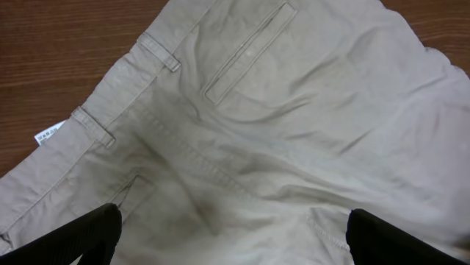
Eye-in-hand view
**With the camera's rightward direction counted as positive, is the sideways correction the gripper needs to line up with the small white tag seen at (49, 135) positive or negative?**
negative

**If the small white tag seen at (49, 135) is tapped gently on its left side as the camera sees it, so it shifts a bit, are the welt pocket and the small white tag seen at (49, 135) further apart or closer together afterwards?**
closer together

